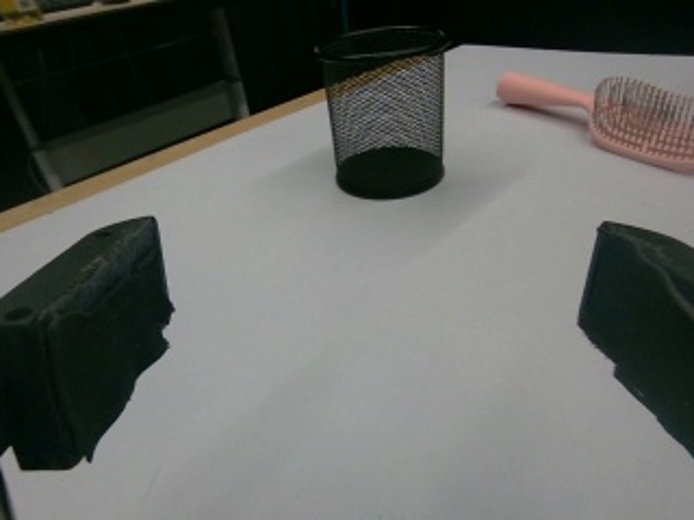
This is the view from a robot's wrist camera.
Question: I want to know how far point <640, 386> is from the camera.
Answer: ~82 mm

Question: How far away from the viewer does point <345, 395> sit?
Answer: ~203 mm

Question: Need depth of point <415, 187> from the camera.
Answer: ~342 mm

Question: Less than 400 mm between the lens and point <523, 245>? Reply YES or NO.
Answer: YES

Question: farther from camera: point <254, 230> or point <259, 395>?
Answer: Point <254, 230>

Question: How far is point <441, 217> from where the picture was taken?
Answer: ~315 mm

Question: Checking: how far is point <254, 230> from point <441, 217>?
Answer: ~127 mm

Question: For the log: distance between point <523, 245> and point <640, 386>?
Answer: ~206 mm

